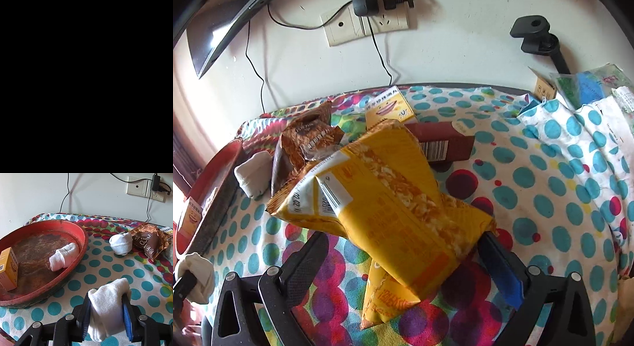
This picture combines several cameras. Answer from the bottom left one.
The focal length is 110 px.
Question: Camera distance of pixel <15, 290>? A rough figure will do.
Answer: approximately 19 cm

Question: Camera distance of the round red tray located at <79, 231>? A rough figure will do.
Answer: approximately 31 cm

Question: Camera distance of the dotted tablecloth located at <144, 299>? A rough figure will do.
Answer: approximately 16 cm

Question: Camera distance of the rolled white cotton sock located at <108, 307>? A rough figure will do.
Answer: approximately 9 cm

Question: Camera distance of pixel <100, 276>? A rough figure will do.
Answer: approximately 21 cm

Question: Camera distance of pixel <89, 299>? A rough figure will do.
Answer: approximately 10 cm

